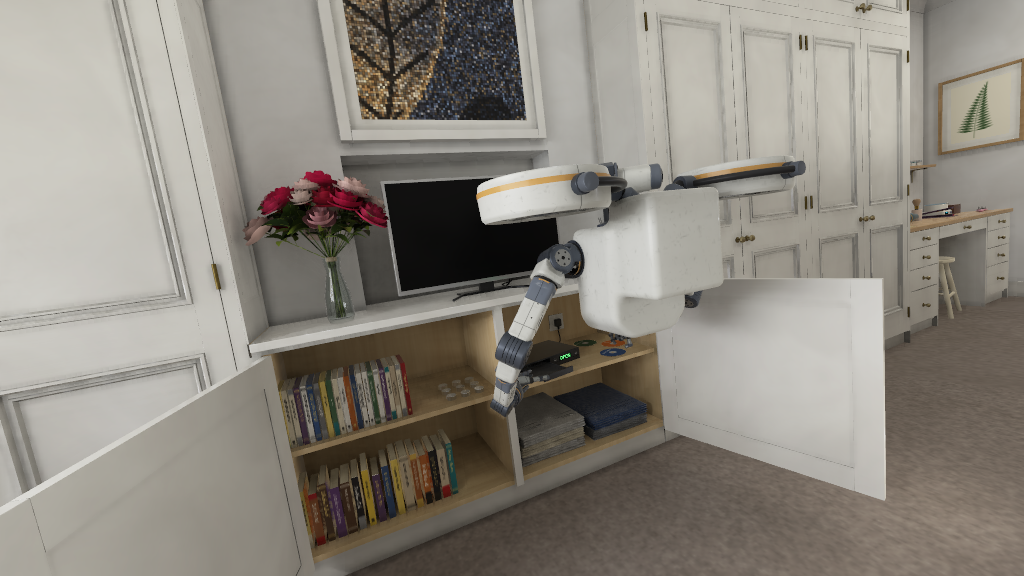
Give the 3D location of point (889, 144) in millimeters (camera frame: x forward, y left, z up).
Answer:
(2383, -2316, 880)

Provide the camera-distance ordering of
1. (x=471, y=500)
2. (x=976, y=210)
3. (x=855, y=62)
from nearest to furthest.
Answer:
(x=471, y=500) < (x=855, y=62) < (x=976, y=210)

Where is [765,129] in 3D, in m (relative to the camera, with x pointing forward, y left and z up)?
(1.925, -1.256, 0.786)

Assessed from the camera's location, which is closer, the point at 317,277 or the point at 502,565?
the point at 502,565

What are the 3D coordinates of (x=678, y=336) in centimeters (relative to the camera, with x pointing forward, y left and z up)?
(161.5, -69.2, -20.2)

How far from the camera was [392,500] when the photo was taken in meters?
1.36

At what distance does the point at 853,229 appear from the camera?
2264 mm

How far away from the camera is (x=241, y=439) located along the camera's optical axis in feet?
3.02

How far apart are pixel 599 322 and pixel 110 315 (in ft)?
4.09

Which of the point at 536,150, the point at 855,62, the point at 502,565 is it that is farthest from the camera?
the point at 855,62

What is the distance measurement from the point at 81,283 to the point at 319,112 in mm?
859

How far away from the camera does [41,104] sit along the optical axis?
91.4 centimetres

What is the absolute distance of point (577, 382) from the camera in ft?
6.99

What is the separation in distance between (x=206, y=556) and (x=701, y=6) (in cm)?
244.5

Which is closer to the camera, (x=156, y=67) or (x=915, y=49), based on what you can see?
(x=156, y=67)

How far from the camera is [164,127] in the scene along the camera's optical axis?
99.7 cm

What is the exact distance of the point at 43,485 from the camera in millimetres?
504

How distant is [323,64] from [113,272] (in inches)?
37.17

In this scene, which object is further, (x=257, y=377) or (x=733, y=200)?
(x=733, y=200)

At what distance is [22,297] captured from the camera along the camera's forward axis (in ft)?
3.02

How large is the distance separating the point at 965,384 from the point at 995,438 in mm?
605

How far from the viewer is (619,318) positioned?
982 millimetres

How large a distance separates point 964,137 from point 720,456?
4.17m
